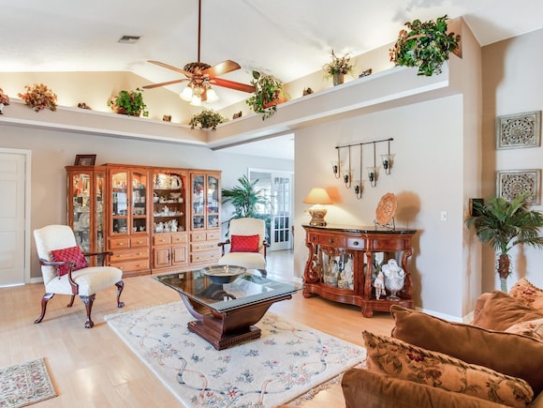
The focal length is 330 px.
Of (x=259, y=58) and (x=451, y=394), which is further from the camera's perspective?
(x=259, y=58)

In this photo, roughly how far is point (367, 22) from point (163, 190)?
4.43 m

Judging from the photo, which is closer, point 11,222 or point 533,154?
point 533,154

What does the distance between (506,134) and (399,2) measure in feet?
6.22

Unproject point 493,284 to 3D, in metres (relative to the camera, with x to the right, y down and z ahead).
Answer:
(2.59, 0.94, 3.94)

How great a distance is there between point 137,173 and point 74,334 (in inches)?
123

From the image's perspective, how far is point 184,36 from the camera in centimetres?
459

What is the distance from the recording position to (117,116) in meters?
5.40

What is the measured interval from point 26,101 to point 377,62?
4815mm

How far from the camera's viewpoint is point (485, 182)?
3948 millimetres

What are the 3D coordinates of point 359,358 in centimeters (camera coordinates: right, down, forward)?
(72, 128, 276)

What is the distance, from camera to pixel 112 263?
5.36 meters

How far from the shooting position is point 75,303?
13.4 ft

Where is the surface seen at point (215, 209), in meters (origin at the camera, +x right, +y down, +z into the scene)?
(-1.15, 0.11, 6.74)

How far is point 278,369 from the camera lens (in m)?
2.58

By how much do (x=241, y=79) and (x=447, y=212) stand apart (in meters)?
3.69

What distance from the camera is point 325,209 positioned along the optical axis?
15.4 ft

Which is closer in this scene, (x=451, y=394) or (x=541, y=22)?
(x=451, y=394)

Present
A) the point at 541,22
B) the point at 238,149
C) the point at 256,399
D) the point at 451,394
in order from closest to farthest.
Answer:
the point at 451,394
the point at 256,399
the point at 541,22
the point at 238,149

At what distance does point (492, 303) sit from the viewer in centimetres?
170

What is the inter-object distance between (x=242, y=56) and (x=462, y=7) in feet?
9.13

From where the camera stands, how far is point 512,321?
1529 millimetres

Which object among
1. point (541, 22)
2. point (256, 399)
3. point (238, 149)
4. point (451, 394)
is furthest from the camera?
point (238, 149)
